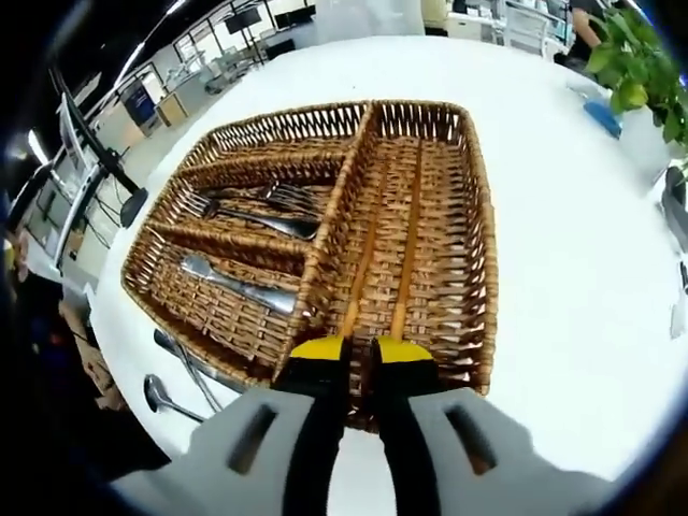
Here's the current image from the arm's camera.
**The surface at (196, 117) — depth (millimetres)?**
about 2882 mm

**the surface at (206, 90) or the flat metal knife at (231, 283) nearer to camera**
the flat metal knife at (231, 283)

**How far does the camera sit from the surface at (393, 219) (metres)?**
about 0.180 m

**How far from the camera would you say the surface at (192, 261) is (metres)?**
about 0.198 m

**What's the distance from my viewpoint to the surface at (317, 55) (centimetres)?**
about 54.8 cm

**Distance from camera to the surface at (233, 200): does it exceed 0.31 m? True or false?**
false

